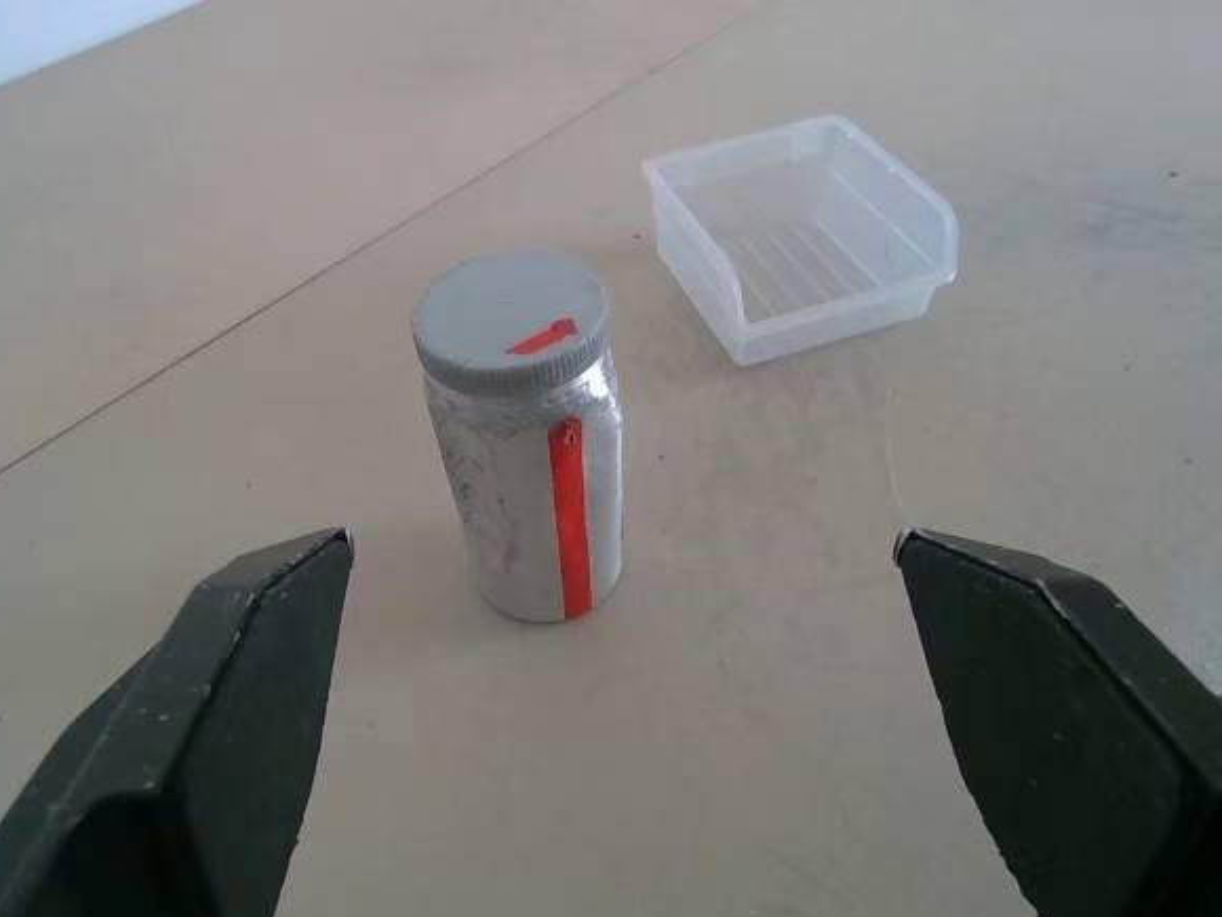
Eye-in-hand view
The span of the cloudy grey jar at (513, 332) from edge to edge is 0.048 metres.
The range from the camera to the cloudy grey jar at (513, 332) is 0.195 metres.
